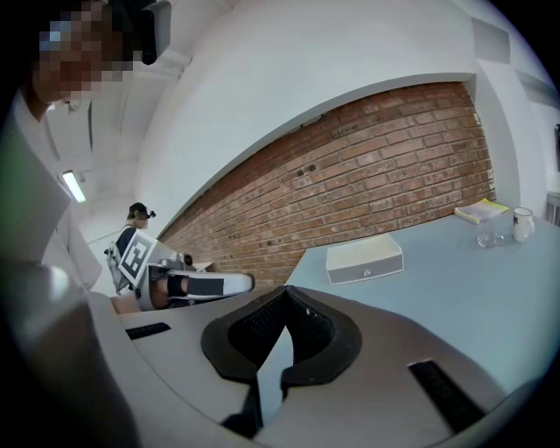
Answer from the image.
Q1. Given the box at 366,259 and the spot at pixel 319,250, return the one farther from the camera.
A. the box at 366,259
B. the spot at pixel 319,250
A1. B

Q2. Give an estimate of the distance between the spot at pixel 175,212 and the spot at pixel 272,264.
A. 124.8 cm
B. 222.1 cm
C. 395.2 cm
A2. A

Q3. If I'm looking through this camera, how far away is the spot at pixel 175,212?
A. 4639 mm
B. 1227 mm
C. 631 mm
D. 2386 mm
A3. B

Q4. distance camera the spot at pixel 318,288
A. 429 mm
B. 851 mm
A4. A

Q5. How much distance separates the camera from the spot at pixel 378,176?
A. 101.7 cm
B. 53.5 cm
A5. B

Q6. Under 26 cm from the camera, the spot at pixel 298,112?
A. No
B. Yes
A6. A

